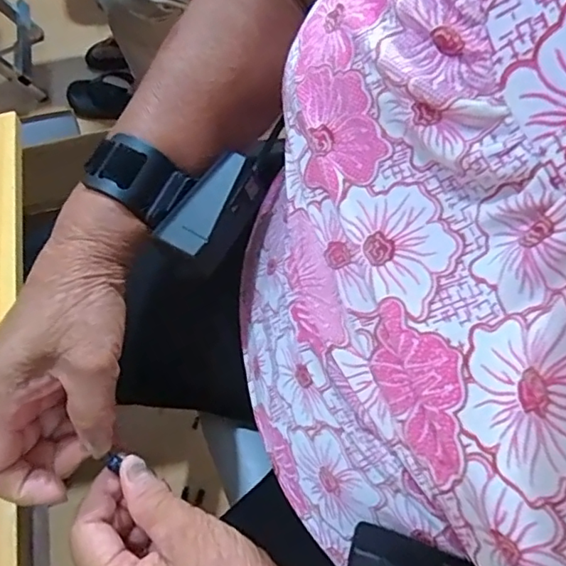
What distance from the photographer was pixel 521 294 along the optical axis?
17.5 cm

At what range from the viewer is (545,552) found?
16.5 centimetres

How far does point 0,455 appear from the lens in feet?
0.859

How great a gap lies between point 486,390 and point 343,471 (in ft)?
0.351

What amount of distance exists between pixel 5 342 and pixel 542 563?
0.230 meters

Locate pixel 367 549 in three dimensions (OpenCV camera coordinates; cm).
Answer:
(3.2, 10.6, 24.2)

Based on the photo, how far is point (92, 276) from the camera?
27.5cm

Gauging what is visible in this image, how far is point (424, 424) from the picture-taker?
0.206 metres

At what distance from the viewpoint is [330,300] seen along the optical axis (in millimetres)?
255

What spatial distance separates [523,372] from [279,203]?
0.648ft

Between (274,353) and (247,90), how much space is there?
148 mm

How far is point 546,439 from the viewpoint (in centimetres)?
16.2

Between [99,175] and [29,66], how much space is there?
1.097 meters

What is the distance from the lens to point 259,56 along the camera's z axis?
31.2 centimetres

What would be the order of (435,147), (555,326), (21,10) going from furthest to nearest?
(21,10)
(435,147)
(555,326)

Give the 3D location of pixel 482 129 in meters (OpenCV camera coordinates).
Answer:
(0.059, -0.047, 0.180)

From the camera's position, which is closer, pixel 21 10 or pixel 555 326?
pixel 555 326

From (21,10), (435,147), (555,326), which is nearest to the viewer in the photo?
(555,326)

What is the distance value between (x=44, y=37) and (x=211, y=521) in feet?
4.307

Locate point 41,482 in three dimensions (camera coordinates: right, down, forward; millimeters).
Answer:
(-121, 99, 276)

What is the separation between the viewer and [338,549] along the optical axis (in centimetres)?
28.4
